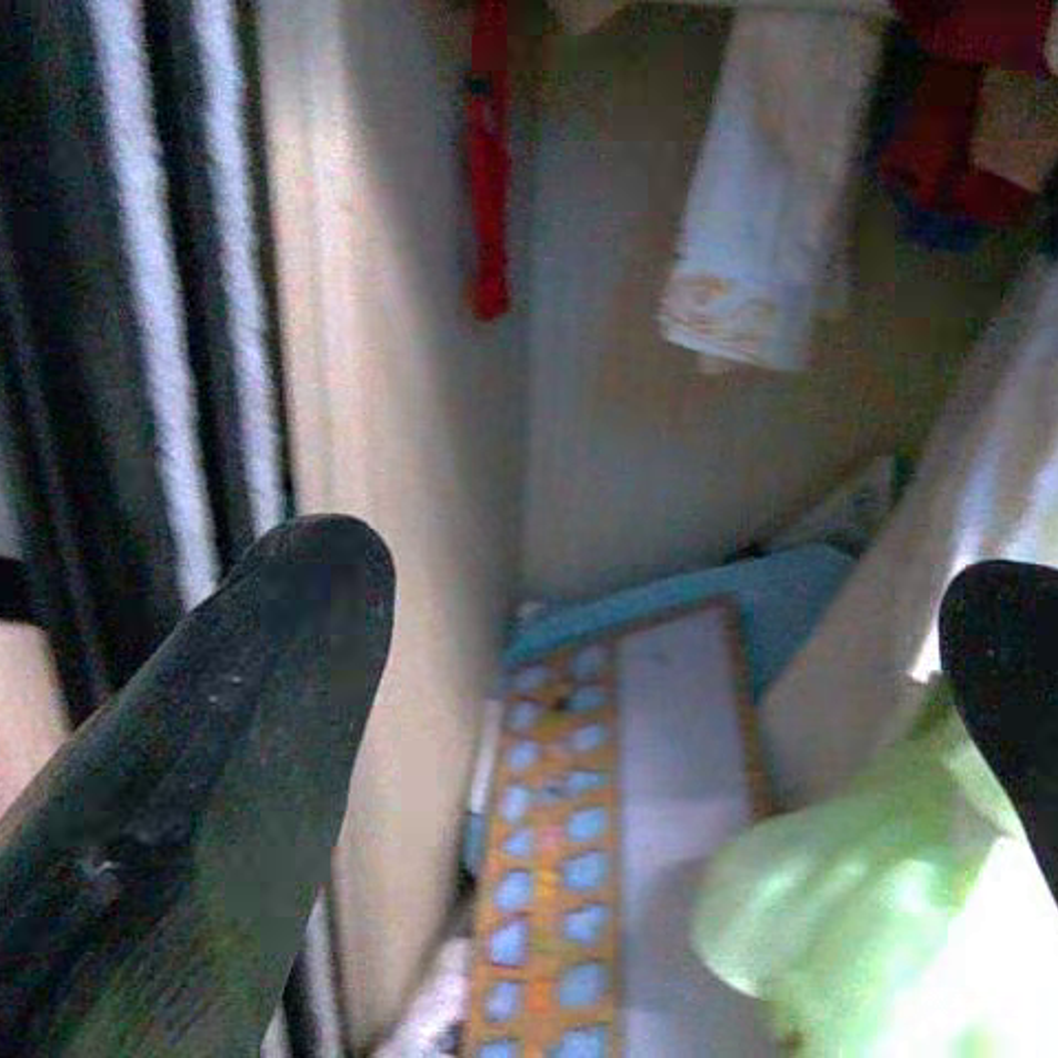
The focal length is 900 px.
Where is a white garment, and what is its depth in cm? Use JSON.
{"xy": [768, 219], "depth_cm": 44.4}
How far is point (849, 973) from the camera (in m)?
0.37
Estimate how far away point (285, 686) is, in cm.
7.0
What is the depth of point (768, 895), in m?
0.42
